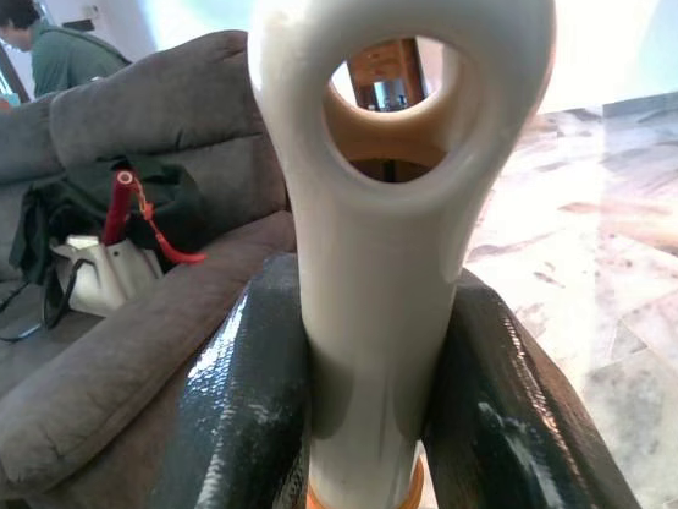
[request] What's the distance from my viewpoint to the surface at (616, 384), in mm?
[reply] 1071
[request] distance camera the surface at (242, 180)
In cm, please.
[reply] 99.9
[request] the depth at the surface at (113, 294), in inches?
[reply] 38.5
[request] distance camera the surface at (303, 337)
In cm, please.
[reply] 6.8
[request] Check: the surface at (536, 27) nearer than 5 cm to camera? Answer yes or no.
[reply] no
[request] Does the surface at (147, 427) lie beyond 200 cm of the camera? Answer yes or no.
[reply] no
